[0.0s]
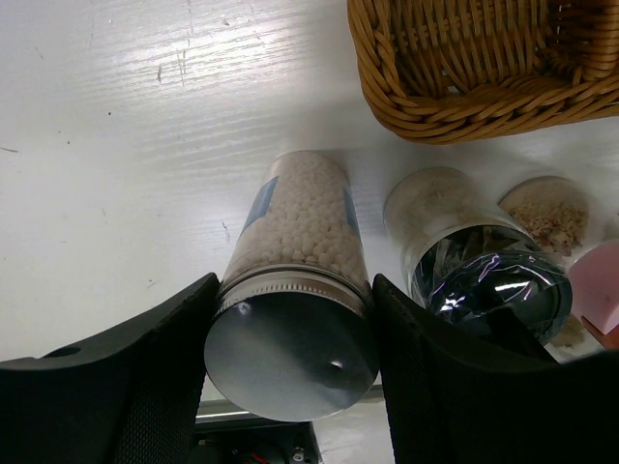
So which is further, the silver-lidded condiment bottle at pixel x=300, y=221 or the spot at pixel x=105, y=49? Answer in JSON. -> {"value": "spot at pixel x=105, y=49"}
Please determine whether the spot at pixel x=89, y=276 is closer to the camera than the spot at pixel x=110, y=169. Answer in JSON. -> {"value": false}
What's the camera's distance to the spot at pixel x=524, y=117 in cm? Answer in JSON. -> {"value_cm": 16.8}
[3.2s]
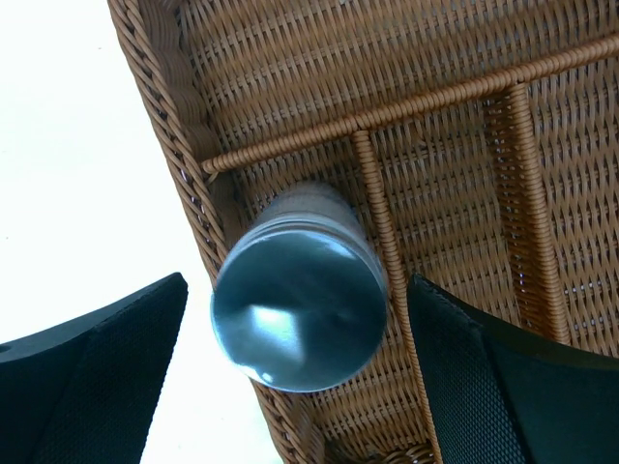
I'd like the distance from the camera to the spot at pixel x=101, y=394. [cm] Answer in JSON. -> {"value_cm": 8.9}
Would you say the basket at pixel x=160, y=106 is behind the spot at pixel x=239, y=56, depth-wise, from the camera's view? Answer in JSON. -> {"value": false}
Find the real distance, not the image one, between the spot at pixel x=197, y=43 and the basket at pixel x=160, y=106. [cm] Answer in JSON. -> {"value_cm": 6.6}
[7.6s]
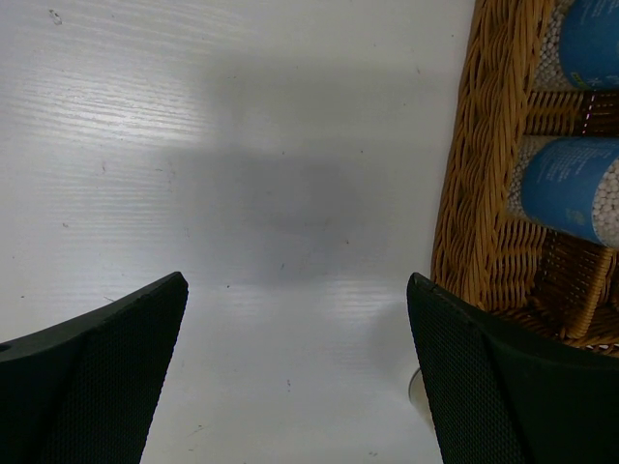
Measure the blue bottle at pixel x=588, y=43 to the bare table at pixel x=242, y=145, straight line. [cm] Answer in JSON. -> {"value_cm": 20.1}
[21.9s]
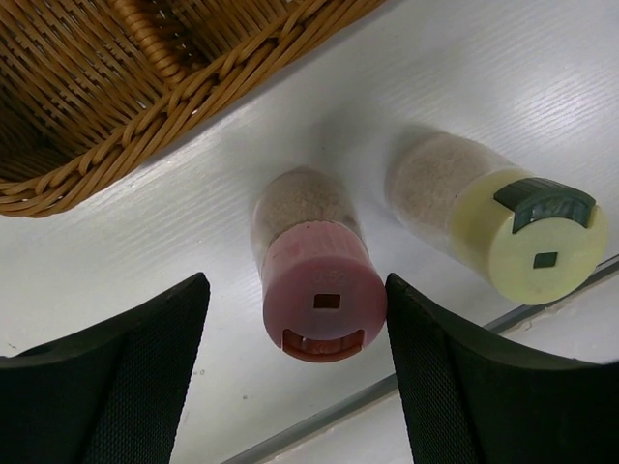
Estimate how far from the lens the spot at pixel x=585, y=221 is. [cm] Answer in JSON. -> {"value_cm": 13.7}
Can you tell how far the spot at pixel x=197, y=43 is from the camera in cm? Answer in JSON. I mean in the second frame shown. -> {"value_cm": 24.1}
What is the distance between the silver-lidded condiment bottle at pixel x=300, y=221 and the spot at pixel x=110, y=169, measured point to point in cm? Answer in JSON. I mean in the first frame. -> {"value_cm": 16.8}
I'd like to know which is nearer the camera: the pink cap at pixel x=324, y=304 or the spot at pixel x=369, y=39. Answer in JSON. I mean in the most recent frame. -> {"value": "pink cap at pixel x=324, y=304"}
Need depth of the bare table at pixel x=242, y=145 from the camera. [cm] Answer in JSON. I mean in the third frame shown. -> {"value_cm": 24.1}
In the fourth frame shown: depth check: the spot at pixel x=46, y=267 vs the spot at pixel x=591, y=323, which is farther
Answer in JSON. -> {"value": "spot at pixel x=591, y=323"}
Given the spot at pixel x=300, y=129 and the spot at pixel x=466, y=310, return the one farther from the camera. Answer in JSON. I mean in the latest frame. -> {"value": "spot at pixel x=466, y=310"}
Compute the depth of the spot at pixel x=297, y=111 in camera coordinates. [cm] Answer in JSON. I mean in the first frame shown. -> {"value_cm": 22.9}
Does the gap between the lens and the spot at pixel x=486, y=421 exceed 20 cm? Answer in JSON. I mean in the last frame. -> {"value": false}
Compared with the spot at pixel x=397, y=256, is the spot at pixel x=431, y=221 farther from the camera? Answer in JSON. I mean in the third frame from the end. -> {"value": true}
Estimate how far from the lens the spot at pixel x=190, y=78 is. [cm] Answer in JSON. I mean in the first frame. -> {"value_cm": 22.2}
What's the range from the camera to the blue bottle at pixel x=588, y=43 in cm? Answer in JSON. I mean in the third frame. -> {"value_cm": 20.1}
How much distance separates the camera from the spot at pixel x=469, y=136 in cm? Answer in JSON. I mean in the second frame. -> {"value_cm": 24.8}
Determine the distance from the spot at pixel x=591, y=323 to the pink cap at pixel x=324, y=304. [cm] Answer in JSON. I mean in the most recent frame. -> {"value_cm": 25.5}
